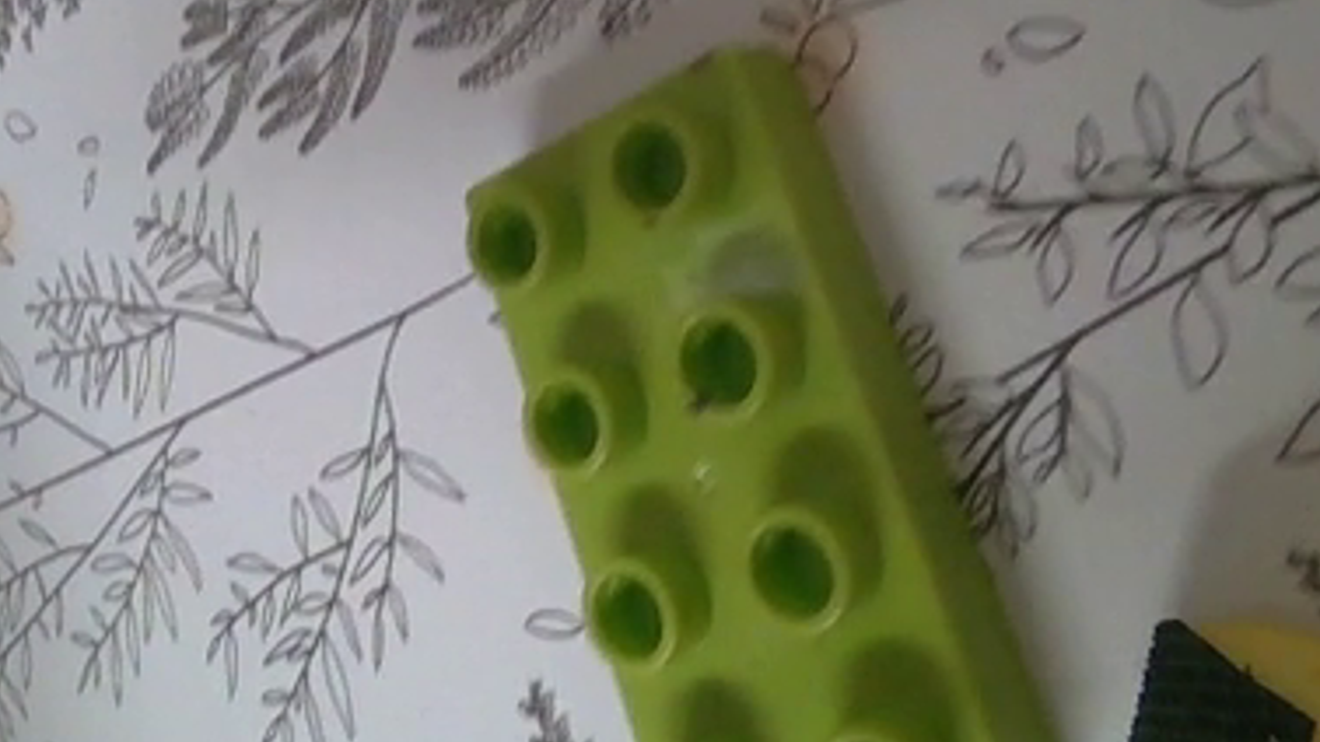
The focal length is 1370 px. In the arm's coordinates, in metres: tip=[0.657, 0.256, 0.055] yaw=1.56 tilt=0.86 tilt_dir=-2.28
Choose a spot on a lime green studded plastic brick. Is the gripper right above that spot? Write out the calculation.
Lime green studded plastic brick: pixel (768, 474)
Going straight down, the gripper lands at: (708, 638)
Gap right in the image ≈ 0.005 m
Gap up in the image ≈ 0.013 m
Image right, in the arm's axes = (cos(yaw), sin(yaw)) = (cos(1.56), sin(1.56)) = (0.011, 1.000)
Image up, in the arm's axes = (-sin(yaw), cos(yaw)) = (-1.000, 0.011)
Move = gap right * image right + gap up * image up = 0.005 * (0.011, 1.000) + 0.013 * (-1.000, 0.011) = (-0.013, 0.005) m
New position = tip + move = (0.657, 0.256) + (-0.013, 0.005) = (0.644, 0.261) m
Length of the move = sqrt((-0.013)^2 + 0.005^2) = 0.014 m
Lined up (within 0.02 m)? 0.014 < 0.02, so yes
